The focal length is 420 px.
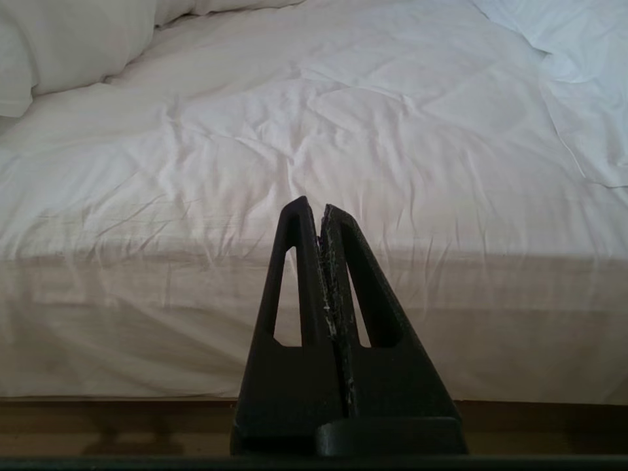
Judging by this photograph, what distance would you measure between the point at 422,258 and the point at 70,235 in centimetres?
35.1

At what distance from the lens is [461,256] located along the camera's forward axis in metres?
0.411

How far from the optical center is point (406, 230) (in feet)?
1.355

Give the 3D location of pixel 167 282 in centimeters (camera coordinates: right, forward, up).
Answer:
(-14.9, 42.1, -4.8)

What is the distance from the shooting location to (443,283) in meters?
0.418

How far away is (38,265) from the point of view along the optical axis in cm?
41.6

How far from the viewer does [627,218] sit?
0.427 metres

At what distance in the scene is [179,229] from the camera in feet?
1.357

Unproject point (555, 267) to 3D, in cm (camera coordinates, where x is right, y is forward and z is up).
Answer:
(22.9, 41.7, -3.0)

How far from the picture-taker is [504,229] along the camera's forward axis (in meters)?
0.416

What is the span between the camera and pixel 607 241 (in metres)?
0.417

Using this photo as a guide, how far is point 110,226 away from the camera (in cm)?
41.6

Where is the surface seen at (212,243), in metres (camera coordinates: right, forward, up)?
(-0.100, 0.410, -0.008)

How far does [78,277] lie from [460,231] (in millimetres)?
386
